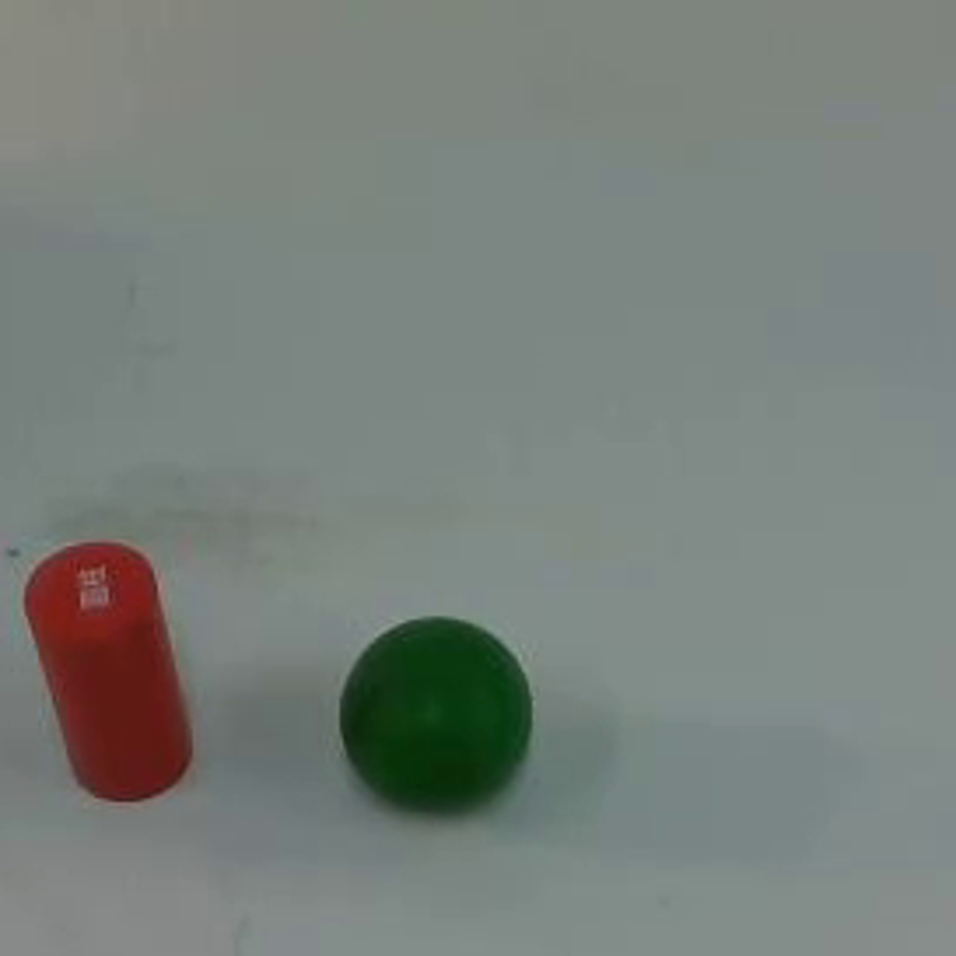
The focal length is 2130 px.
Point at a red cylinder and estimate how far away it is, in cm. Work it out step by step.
Location: (113, 674)
Opposite edges: (50, 687), (176, 655)
Apparent size = √((176 − 50)² + (687 − 655)²) = 130 px
Physical size ≈ 2.8 cm
Distance = focal length × physical size / apparent size = 2130 × 2.8 / 130 = 45.9 cm
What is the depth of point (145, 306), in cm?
60.9
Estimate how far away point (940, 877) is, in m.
0.470
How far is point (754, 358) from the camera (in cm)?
58.5
